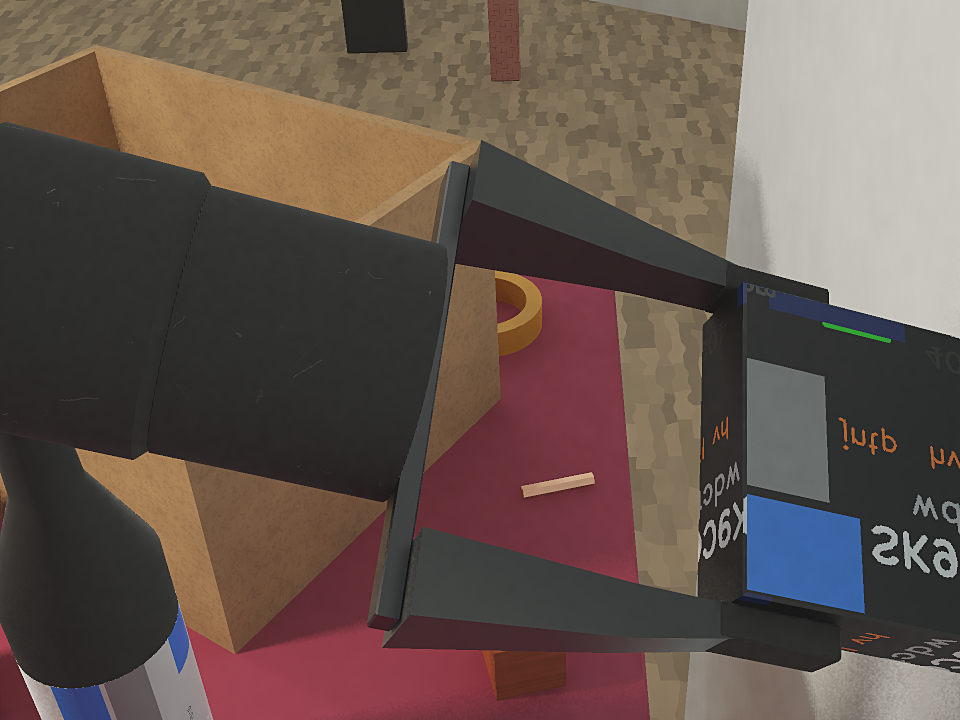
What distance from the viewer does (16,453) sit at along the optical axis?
1.515ft

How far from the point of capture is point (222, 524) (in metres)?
0.665

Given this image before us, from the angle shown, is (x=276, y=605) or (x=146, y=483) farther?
(x=276, y=605)

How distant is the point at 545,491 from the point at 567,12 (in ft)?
10.686

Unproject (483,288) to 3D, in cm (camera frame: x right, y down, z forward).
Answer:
(0.3, -5.2, 83.5)

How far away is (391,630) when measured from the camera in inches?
10.53

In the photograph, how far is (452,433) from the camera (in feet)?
2.828

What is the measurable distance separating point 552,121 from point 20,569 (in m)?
2.769

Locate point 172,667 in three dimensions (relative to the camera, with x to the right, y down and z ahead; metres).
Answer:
(-0.144, 0.144, 0.541)

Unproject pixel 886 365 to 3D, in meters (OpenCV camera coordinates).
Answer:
(0.112, 0.002, 0.318)

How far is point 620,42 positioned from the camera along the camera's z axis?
3.573 metres

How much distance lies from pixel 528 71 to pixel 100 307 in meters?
3.294

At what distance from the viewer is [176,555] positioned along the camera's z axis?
68.9 cm

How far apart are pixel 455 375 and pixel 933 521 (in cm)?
55.8

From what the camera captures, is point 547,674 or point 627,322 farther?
point 627,322

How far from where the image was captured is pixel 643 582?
176.1cm

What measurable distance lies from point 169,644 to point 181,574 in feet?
0.552

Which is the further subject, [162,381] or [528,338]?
[528,338]

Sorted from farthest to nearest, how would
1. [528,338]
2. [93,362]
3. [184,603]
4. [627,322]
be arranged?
1. [627,322]
2. [528,338]
3. [184,603]
4. [93,362]

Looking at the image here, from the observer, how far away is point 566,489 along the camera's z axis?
817mm

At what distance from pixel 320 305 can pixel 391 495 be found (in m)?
0.051

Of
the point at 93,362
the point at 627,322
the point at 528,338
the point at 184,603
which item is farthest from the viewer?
the point at 627,322

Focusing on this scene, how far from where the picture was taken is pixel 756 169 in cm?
92.9
